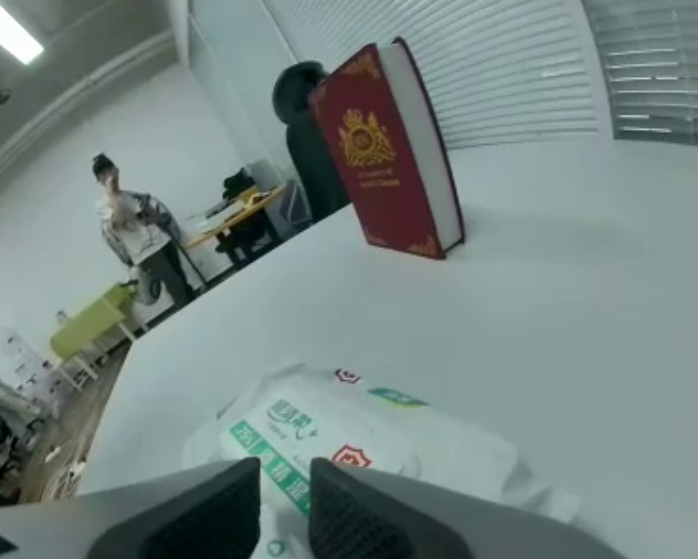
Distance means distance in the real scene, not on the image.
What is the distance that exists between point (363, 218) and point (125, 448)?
42.1 cm

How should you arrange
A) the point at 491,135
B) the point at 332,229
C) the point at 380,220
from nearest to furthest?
the point at 380,220, the point at 332,229, the point at 491,135

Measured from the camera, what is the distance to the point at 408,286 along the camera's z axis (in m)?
0.300

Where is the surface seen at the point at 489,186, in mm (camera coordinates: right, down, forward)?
(232, -154, 465)

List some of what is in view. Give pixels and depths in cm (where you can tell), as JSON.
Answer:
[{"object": "pack", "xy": [393, 427]}, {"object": "book", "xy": [393, 153], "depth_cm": 28.7}]

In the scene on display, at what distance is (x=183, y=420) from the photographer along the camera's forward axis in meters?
0.237

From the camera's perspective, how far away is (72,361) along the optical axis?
2.367m

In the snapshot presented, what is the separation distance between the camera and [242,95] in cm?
192.6

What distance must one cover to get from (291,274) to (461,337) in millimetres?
311

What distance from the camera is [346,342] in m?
0.258

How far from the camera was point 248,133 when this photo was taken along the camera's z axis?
235.1 centimetres

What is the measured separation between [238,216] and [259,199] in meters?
0.256

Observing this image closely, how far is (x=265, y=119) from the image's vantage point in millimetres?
1874

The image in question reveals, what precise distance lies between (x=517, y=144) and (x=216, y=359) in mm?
782

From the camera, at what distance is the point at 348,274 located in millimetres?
379

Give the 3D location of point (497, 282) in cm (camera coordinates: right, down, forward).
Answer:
(13.2, 0.0, 25.2)

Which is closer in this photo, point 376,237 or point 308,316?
point 308,316

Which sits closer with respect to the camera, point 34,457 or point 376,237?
point 376,237
